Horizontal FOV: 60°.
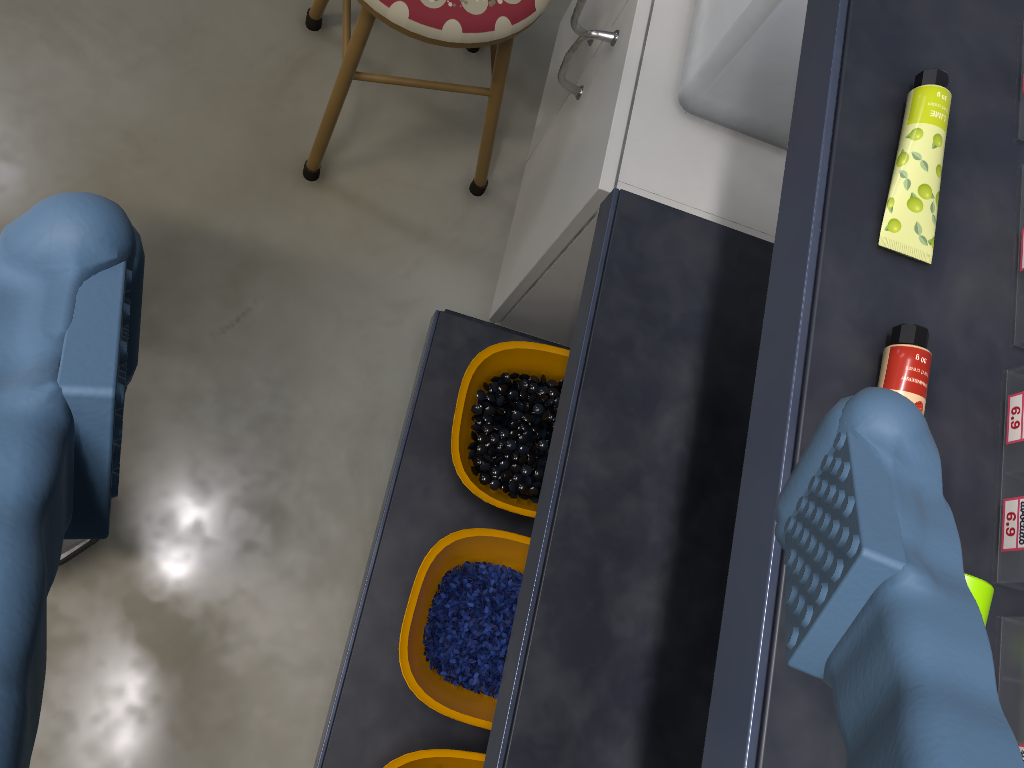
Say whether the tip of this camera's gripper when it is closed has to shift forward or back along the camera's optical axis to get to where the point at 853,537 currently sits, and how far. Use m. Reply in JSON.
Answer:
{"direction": "back", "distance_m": 0.027}

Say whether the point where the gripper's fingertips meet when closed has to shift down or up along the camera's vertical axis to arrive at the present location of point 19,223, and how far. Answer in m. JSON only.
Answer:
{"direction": "up", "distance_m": 0.018}

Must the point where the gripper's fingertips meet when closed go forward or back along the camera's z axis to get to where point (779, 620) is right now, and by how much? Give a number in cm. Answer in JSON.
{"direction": "forward", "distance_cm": 28.5}

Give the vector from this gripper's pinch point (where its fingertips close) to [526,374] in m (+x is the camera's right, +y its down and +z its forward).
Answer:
(0.024, -0.012, 1.164)

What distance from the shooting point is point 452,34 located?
110.4 cm

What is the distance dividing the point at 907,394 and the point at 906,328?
0.036 metres

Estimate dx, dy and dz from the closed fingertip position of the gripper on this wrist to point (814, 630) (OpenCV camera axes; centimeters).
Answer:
(4.1, 3.3, -2.3)

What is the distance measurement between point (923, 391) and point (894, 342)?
0.030 meters

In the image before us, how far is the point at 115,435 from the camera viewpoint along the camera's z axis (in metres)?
0.096

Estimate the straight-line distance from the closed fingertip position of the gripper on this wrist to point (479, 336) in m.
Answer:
1.206

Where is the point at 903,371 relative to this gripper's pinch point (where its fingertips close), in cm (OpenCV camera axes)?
(20.2, -0.5, 31.5)

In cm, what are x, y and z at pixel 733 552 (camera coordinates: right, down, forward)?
(11.6, 8.8, 46.5)

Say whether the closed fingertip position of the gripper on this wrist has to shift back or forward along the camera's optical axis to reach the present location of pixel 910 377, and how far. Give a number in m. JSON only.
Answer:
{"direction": "forward", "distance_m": 0.314}

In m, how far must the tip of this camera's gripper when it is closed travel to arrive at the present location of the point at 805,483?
0.051

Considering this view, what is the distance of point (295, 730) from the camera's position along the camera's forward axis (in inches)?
49.92

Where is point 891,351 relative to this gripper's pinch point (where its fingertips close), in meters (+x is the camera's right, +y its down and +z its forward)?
(0.199, -0.015, 0.323)

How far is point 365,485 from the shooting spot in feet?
4.521

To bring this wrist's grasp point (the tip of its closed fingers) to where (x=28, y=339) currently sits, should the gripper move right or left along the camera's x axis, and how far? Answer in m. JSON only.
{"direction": "left", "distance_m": 0.049}

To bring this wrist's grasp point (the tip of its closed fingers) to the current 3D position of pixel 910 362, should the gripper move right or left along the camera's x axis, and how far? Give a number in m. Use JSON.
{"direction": "right", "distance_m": 0.205}

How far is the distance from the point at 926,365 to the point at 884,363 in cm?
2.0
